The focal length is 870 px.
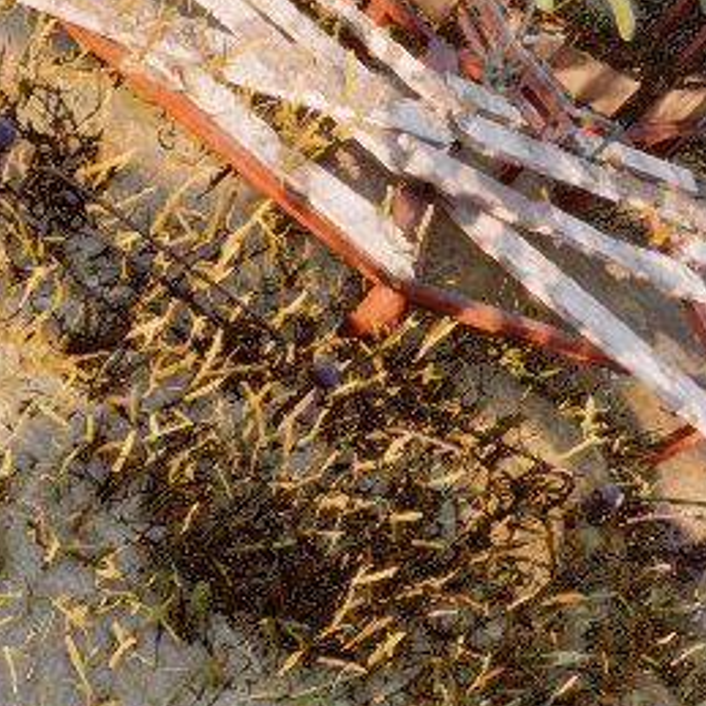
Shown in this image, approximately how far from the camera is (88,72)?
603 cm

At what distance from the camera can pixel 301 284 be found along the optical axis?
5.54m

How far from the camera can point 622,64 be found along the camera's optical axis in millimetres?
10855

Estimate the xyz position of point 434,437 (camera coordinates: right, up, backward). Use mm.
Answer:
(504, -577, -5600)

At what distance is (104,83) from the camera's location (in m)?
6.04

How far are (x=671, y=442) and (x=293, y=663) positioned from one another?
4532 millimetres

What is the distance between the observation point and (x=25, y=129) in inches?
213

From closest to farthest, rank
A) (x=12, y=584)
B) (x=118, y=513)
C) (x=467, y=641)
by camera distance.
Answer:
(x=12, y=584), (x=118, y=513), (x=467, y=641)

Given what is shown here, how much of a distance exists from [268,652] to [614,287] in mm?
6487

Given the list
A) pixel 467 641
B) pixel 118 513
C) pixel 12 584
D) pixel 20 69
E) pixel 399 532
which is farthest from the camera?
pixel 20 69

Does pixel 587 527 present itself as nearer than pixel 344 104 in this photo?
Yes

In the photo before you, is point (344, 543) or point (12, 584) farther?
point (344, 543)

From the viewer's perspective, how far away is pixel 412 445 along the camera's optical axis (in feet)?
16.6

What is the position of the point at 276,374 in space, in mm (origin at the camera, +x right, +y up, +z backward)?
(-433, -155, -4838)

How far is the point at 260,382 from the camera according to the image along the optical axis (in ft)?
16.7

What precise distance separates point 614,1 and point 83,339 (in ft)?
16.3

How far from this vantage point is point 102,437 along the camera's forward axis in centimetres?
429

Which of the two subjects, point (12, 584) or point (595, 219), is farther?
point (595, 219)

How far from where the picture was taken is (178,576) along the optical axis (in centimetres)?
404

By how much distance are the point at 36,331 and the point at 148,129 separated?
2143 millimetres

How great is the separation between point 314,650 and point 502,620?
1.43 meters

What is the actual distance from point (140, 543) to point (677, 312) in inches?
290

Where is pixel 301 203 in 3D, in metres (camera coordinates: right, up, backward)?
(-0.33, 0.82, -5.41)
